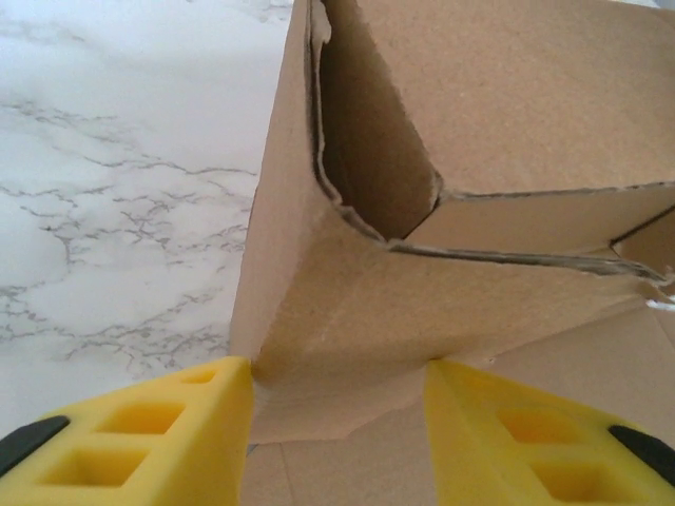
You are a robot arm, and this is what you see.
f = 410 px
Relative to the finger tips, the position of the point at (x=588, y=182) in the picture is higher.
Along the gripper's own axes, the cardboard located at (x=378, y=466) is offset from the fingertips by 0.02 m to the right, 0.10 m down and 0.04 m forward.
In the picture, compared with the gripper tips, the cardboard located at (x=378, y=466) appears lower.
